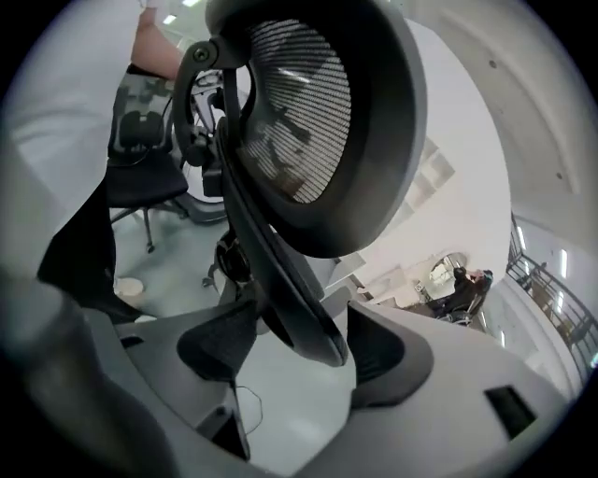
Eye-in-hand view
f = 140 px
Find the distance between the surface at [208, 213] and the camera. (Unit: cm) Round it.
Estimated at 101cm.

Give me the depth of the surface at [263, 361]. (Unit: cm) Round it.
The surface at [263, 361] sits about 70cm away.

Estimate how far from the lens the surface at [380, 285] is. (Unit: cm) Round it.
165cm.

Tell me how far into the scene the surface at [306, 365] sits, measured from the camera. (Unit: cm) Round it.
Roughly 82cm.

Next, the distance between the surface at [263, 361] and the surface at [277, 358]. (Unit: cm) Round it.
approx 10cm

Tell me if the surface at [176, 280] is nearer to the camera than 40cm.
no

